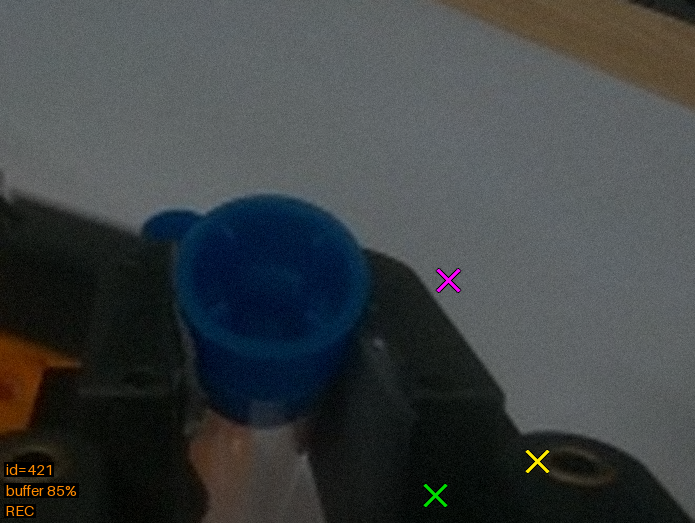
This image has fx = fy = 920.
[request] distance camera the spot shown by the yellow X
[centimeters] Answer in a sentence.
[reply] The range from the camera to the spot shown by the yellow X is 7.3 cm.
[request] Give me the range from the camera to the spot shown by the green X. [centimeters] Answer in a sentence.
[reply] The picture puts the spot shown by the green X at a depth of 7.8 cm.
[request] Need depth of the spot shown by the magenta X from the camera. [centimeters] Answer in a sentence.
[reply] In this image, the depth of the spot shown by the magenta X is roughly 35.2 cm.
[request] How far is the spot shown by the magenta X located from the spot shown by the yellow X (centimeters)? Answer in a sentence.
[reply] The Euclidean distance from the spot shown by the magenta X to the spot shown by the yellow X measures 28.0 cm.
